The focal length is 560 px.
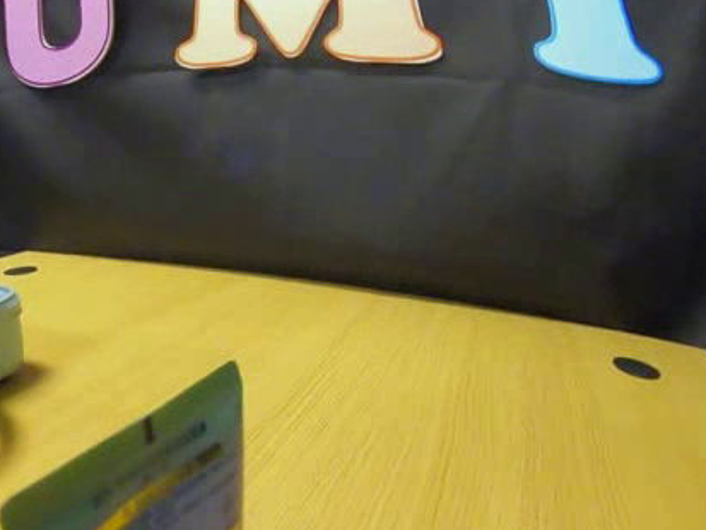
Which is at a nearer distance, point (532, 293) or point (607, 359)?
point (607, 359)

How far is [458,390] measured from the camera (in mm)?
460

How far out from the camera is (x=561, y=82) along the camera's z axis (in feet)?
2.169

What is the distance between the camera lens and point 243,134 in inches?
29.61

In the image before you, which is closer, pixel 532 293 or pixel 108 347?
pixel 108 347

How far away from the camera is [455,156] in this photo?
0.705 m

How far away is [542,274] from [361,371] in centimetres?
35.3

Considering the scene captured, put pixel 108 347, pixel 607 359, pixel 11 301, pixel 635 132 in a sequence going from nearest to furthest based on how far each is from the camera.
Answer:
pixel 11 301 → pixel 108 347 → pixel 607 359 → pixel 635 132

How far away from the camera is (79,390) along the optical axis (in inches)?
15.19

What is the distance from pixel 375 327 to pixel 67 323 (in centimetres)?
34.0

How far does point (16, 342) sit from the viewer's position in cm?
37.6

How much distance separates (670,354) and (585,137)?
32.5 cm

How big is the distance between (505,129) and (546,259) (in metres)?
0.195

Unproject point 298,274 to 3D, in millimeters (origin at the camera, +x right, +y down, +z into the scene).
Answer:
(-77, 15, 780)

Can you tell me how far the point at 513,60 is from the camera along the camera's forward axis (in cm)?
67.1

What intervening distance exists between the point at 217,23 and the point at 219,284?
0.442 meters

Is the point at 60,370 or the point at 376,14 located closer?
the point at 60,370

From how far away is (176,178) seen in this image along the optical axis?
2.569ft

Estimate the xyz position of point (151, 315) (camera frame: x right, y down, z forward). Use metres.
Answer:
(-0.224, 0.060, 0.577)

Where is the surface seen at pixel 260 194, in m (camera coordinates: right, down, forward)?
(-0.126, -0.116, 0.766)

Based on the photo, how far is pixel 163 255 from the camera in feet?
2.672

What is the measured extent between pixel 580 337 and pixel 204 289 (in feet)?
1.604

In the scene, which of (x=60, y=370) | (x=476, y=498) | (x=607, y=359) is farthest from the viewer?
(x=607, y=359)
